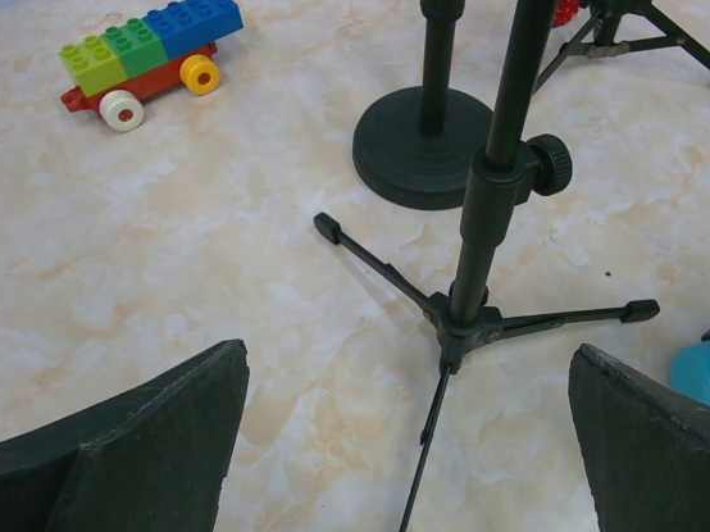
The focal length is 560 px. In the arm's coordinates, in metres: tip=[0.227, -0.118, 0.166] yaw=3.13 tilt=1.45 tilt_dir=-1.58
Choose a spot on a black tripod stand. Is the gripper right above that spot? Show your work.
Black tripod stand: pixel (515, 169)
Going straight down, the gripper lands at: (403, 492)
Error right in the picture ≈ 0.037 m
Error up in the picture ≈ 0.068 m
Picture right, in the arm's axes = (cos(yaw), sin(yaw)) = (cos(3.13), sin(3.13)) = (-1.000, 0.012)
Picture up, in the arm's axes = (-sin(yaw), cos(yaw)) = (-0.012, -1.000)
Move = error right * picture right + error up * picture up = 0.037 * (-1.000, 0.012) + 0.068 * (-0.012, -1.000) = (-0.038, -0.068) m
Target = tip + move = (0.227, -0.118) + (-0.038, -0.068) = (0.189, -0.186) m
Distance to move = sqrt((-0.038)^2 + (-0.068)^2) = 0.078 m
Lined up (within 0.02 m)? 0.078 >= 0.02, so no
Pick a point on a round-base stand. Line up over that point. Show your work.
Round-base stand: pixel (410, 164)
Going straight down, the gripper lands at: (403, 492)
Error right in the picture ≈ 0.005 m
Error up in the picture ≈ 0.207 m
Picture right, in the arm's axes = (cos(yaw), sin(yaw)) = (cos(3.13), sin(3.13)) = (-1.000, 0.012)
Picture up, in the arm's axes = (-sin(yaw), cos(yaw)) = (-0.012, -1.000)
Move = error right * picture right + error up * picture up = 0.005 * (-1.000, 0.012) + 0.207 * (-0.012, -1.000) = (-0.007, -0.207) m
Target = tip + move = (0.227, -0.118) + (-0.007, -0.207) = (0.220, -0.325) m
Distance to move = sqrt((-0.007)^2 + (-0.207)^2) = 0.207 m
Lined up already (within 0.02 m)? 0.207 >= 0.02, so no
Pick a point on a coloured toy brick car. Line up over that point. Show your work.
Coloured toy brick car: pixel (150, 55)
Going straight down, the gripper lands at: (403, 492)
Error right in the picture ≈ -0.182 m
Error up in the picture ≈ 0.290 m
Picture right, in the arm's axes = (cos(yaw), sin(yaw)) = (cos(3.13), sin(3.13)) = (-1.000, 0.012)
Picture up, in the arm's axes = (-sin(yaw), cos(yaw)) = (-0.012, -1.000)
Move = error right * picture right + error up * picture up = -0.182 * (-1.000, 0.012) + 0.290 * (-0.012, -1.000) = (0.179, -0.292) m
Target = tip + move = (0.227, -0.118) + (0.179, -0.292) = (0.406, -0.410) m
Distance to move = sqrt(0.179^2 + (-0.292)^2) = 0.342 m
Lined up already (within 0.02 m)? 0.342 >= 0.02, so no
